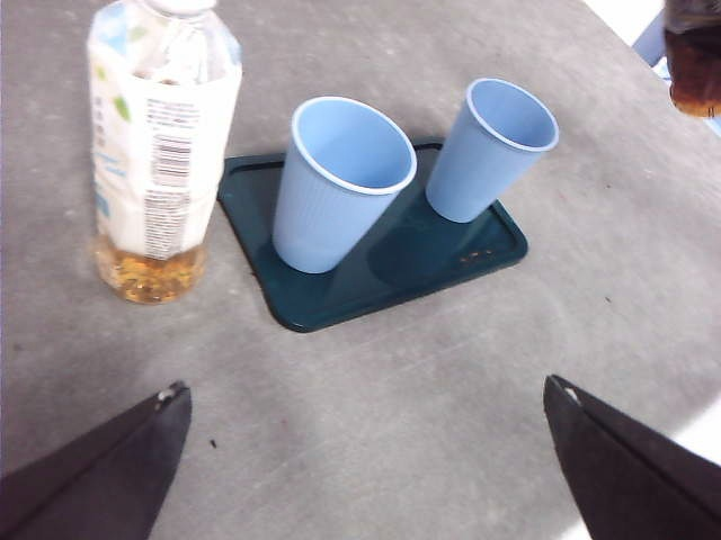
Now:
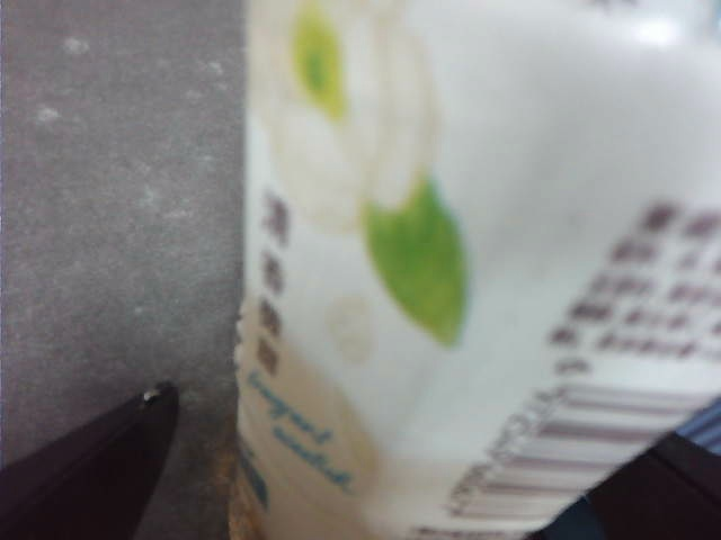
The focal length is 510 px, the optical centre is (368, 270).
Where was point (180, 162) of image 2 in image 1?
[48, 81]
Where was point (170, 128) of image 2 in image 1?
[38, 58]
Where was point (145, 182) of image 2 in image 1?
[26, 94]
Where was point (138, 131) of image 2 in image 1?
[15, 59]
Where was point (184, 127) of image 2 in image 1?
[48, 57]
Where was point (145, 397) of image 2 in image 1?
on the gripper
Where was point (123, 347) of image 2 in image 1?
[26, 187]
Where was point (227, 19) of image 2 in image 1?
out of view
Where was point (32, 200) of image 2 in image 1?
out of view
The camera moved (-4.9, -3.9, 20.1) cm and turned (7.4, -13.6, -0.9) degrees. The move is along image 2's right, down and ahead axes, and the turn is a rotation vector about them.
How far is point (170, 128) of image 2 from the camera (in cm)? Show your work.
Same point in image 1: (38, 58)
Lens distortion: small
Corrected for the turn = (38, 58) rotated by (-7.4, 13.6, 0.9) degrees = (201, 146)
Shift in x = 201 - 170 = 31 px
Pixels from centre = 201 - 368 = -167 px
Depth = (focal length · move right - pixels from centre · move ahead) / shift = (510 · (-4.9) - (-167) · 20.1) / 31 = (-2499 - (-3356.7)) / 31 = 857.7 / 31 = 27.7 cm
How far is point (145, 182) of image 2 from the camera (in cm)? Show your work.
Same point in image 1: (26, 94)
Lens distortion: small
Corrected for the turn = (26, 94) rotated by (-7.4, 13.6, 0.9) degrees = (190, 177)
Shift in x = 190 - 145 = 45 px
Pixels from centre = 190 - 368 = -178 px
Depth = (focal length · move right - pixels from centre · move ahead) / shift = (510 · (-4.9) - (-178) · 20.1) / 45 = (-2499 - (-3577.8)) / 45 = 1078.8 / 45 = 24.0 cm
